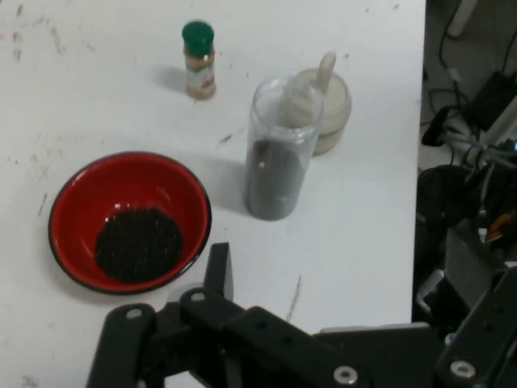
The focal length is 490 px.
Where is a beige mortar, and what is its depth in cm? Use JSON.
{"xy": [331, 111], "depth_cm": 53.7}
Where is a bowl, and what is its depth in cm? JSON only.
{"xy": [130, 221], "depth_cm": 53.4}
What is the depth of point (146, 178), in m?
0.532
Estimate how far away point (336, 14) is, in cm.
72.5
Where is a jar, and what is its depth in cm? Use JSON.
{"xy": [280, 147], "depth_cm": 42.3}
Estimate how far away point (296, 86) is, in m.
0.429
